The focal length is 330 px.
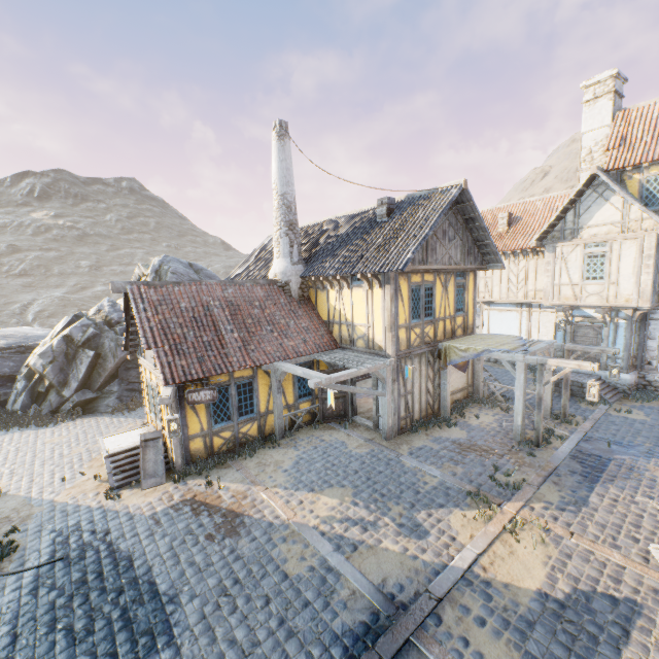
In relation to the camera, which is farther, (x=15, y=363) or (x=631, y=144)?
(x=15, y=363)

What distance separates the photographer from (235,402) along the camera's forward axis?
434 inches

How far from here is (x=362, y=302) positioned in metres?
12.0

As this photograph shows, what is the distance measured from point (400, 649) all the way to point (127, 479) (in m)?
8.42

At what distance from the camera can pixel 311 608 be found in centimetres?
575

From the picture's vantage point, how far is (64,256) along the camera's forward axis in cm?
6259

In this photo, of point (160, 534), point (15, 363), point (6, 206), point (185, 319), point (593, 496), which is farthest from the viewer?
point (6, 206)

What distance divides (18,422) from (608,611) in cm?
1968

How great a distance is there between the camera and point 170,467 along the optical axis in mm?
10297

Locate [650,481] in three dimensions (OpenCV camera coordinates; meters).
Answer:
(8.55, 4.05, 8.78)

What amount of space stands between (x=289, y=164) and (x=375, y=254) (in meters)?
5.80

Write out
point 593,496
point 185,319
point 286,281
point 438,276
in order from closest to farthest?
point 593,496 < point 185,319 < point 438,276 < point 286,281

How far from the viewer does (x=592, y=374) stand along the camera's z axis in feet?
51.1

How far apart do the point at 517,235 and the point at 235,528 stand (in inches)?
789

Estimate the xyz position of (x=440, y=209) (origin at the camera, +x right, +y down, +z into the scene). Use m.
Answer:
(3.74, -4.05, 11.13)

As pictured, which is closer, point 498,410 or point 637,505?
point 637,505

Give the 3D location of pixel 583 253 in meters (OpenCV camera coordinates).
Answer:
(11.83, -3.53, 15.35)

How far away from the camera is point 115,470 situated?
9.73m

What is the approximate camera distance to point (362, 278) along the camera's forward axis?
1134 cm

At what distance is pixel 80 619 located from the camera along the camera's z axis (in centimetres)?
572

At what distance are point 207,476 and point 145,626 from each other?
4.29 metres

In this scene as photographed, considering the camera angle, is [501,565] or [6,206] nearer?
[501,565]

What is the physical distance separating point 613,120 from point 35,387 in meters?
30.2
